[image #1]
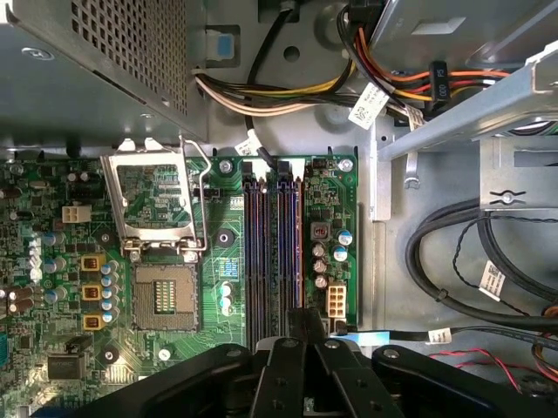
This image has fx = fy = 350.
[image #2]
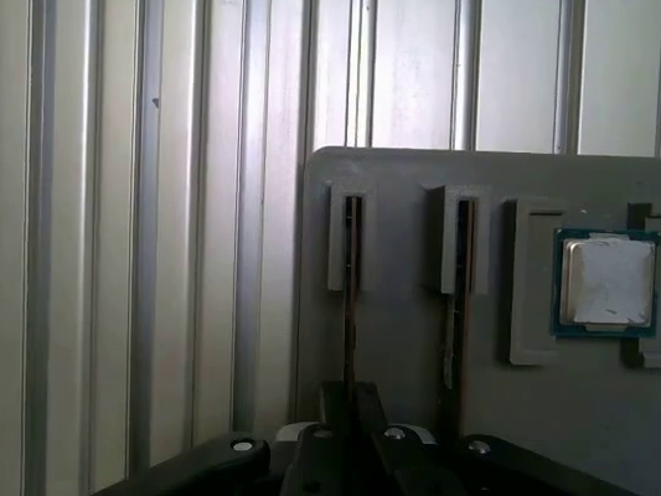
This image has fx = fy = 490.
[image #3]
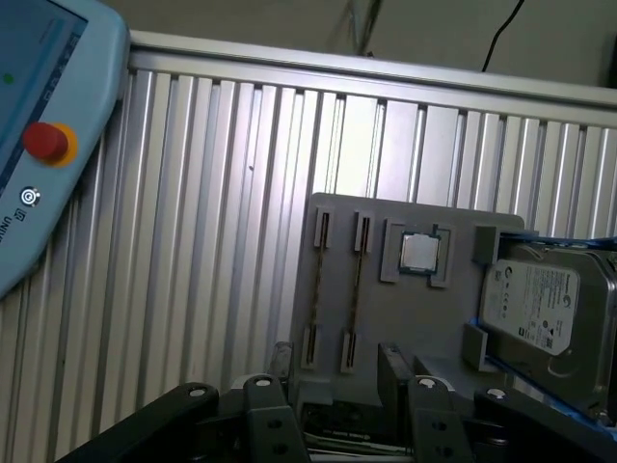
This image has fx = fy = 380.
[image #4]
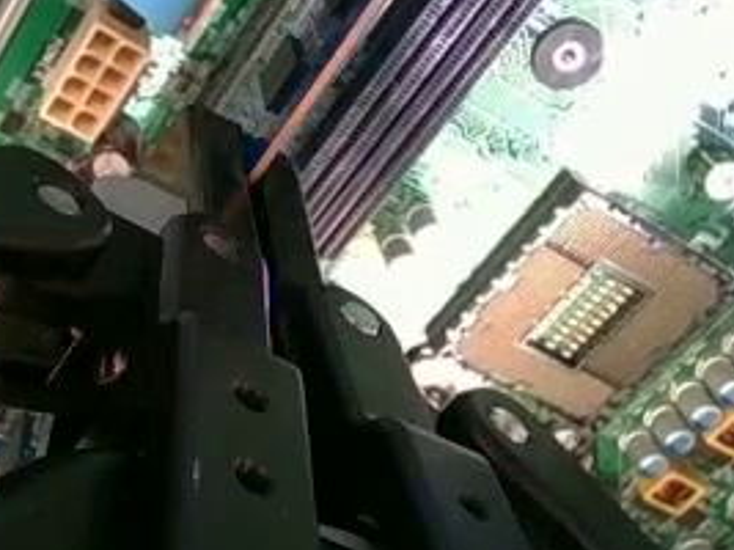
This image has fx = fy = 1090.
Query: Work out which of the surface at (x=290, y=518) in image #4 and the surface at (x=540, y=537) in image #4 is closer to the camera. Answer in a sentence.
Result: The closer one is the surface at (x=290, y=518) in image #4.
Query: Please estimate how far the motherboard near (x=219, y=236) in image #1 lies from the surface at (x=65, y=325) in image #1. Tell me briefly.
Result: Close to 0.116 metres.
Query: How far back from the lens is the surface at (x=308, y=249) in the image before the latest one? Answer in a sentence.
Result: Its depth is about 0.357 metres.
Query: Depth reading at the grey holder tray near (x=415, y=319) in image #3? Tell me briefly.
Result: About 0.359 metres from the camera.
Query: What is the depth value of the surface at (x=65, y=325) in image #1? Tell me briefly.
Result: 0.218 metres from the camera.
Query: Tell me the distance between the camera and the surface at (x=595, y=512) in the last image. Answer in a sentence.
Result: The camera is 0.113 metres from the surface at (x=595, y=512) in the last image.
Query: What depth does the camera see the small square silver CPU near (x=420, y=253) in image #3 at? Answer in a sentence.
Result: The small square silver CPU near (x=420, y=253) in image #3 sits about 0.346 metres away.
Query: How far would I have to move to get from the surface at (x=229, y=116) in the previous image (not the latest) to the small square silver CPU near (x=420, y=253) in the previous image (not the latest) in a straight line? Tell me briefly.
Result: Straight line: 0.219 metres.
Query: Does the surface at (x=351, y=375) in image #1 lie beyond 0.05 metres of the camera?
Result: yep
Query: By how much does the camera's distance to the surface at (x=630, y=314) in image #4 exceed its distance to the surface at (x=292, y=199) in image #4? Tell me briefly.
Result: 0.071 metres more distance.
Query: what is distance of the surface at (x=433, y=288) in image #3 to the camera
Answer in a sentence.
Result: It's about 0.358 metres away.
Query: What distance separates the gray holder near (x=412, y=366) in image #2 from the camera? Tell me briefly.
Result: Somewhere near 0.180 metres.
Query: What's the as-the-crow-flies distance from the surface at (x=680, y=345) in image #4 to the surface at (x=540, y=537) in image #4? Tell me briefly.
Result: Best guess: 0.123 metres.
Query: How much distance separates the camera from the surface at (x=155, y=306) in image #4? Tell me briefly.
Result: Roughly 0.108 metres from the viewpoint.
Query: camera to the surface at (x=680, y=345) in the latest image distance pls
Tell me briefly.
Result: Close to 0.223 metres.
